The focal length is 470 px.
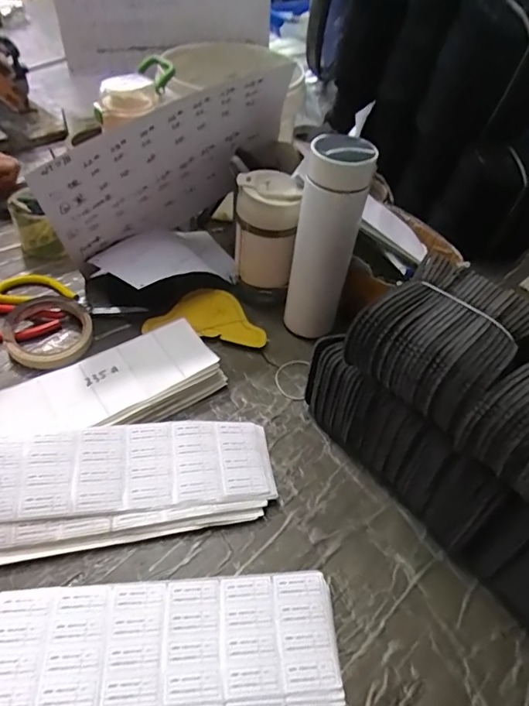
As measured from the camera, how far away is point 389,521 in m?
0.437

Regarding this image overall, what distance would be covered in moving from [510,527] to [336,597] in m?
0.148

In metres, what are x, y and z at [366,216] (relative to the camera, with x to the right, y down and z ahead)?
(0.116, -0.156, 0.540)

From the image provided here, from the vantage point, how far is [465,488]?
1.265ft

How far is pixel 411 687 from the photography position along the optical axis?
0.349 m

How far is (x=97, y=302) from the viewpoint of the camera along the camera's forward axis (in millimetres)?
592

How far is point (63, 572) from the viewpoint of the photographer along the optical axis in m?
0.384

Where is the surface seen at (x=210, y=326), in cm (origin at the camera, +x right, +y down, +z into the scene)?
(-6.6, -3.3, 57.9)

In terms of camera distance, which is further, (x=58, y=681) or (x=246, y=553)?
(x=246, y=553)

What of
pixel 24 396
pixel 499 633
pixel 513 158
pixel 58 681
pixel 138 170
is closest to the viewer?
pixel 58 681

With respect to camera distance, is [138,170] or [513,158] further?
[513,158]

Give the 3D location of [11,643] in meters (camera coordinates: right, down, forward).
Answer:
(-0.184, 0.210, 0.344)

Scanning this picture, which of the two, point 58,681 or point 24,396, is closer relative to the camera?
point 58,681

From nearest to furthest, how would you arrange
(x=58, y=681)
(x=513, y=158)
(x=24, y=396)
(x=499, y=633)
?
(x=58, y=681), (x=499, y=633), (x=24, y=396), (x=513, y=158)

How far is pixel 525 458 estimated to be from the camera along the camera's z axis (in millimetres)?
326

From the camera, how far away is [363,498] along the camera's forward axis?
0.452 meters

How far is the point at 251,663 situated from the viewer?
1.147ft

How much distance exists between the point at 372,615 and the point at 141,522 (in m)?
0.204

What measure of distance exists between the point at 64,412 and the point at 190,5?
0.652 m

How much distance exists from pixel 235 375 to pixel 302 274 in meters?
0.140

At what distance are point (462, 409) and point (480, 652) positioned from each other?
195mm

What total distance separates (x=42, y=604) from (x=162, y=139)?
46.1 cm

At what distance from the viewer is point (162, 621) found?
0.364m
